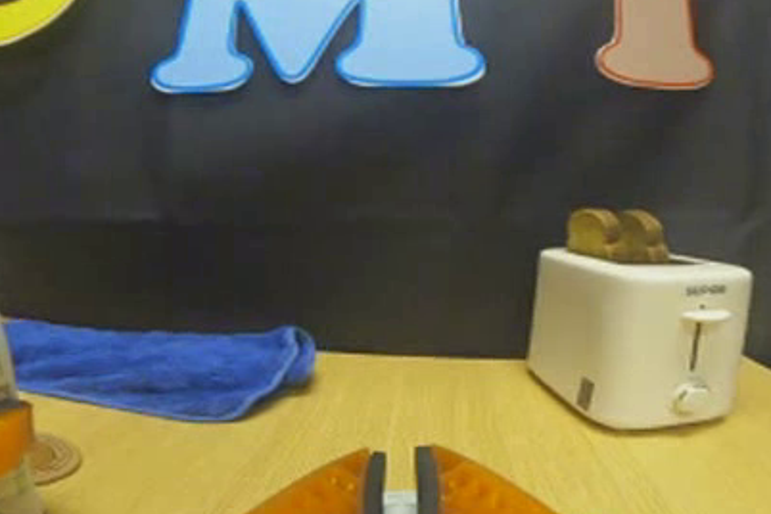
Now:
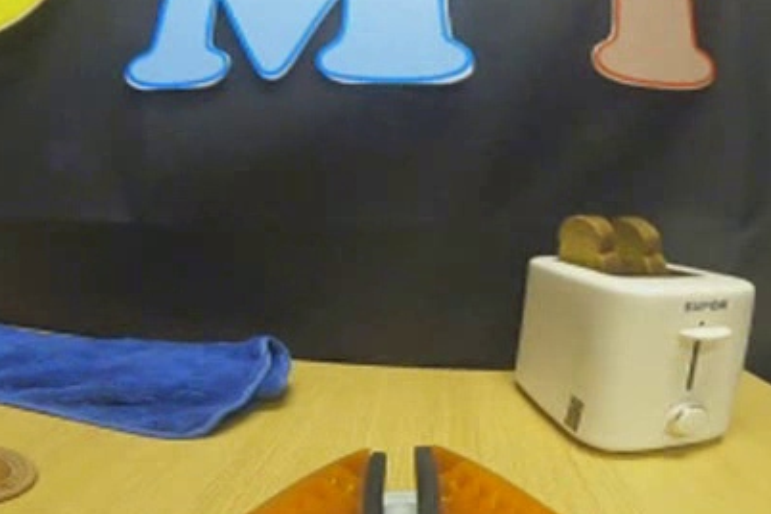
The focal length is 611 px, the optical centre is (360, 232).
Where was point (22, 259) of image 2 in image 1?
[49, 257]
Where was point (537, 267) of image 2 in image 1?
[547, 258]
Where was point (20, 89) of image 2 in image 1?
[45, 92]
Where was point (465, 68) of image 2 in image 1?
[476, 71]
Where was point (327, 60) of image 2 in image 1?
[345, 64]
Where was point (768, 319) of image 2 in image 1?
[765, 305]
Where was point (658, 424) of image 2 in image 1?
[664, 403]
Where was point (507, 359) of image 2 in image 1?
[519, 347]
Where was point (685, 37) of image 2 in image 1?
[685, 39]
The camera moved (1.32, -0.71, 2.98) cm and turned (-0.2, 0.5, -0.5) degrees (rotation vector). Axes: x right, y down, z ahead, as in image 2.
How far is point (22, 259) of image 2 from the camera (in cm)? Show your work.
Match in image 1: (49, 257)
Lens distortion: too large to triangulate
Depth by eye ≈ 63.3 cm
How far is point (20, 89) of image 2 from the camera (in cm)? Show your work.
Match in image 1: (45, 92)
Lens distortion: too large to triangulate
Depth by eye ≈ 61.9 cm
